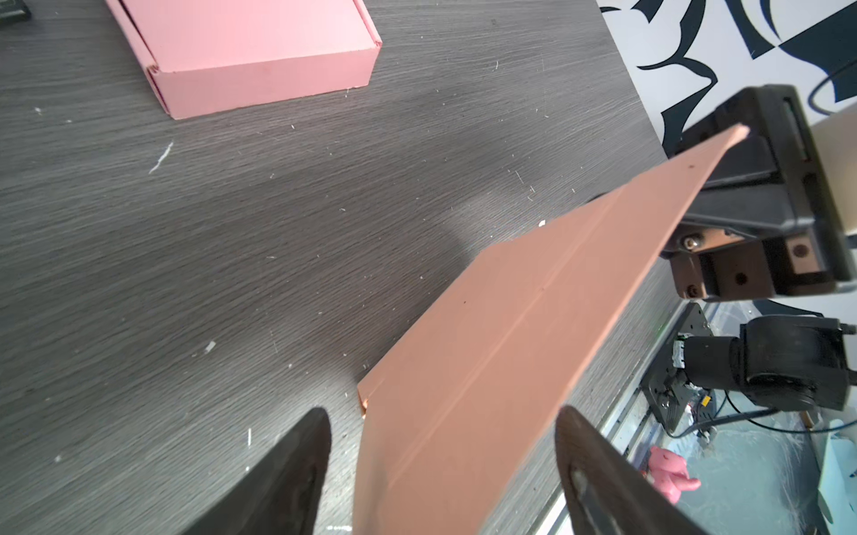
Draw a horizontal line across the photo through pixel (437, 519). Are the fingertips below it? no
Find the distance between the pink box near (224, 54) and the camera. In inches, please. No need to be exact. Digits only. 7
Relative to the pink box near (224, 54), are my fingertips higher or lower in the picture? lower
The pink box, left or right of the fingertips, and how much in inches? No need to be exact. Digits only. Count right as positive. -5
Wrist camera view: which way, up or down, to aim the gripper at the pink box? up
